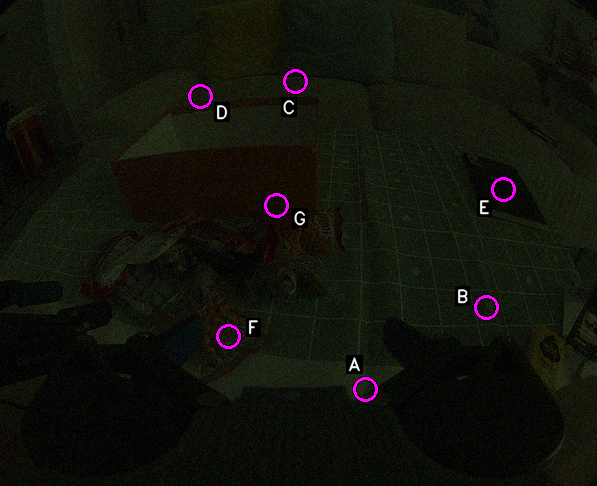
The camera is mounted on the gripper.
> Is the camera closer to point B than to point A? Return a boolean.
False
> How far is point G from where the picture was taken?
About 0.364 metres.
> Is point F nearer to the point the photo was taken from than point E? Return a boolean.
True
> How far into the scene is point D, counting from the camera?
About 0.876 metres.
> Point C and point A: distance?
About 0.989 metres.
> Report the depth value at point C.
About 0.880 metres.
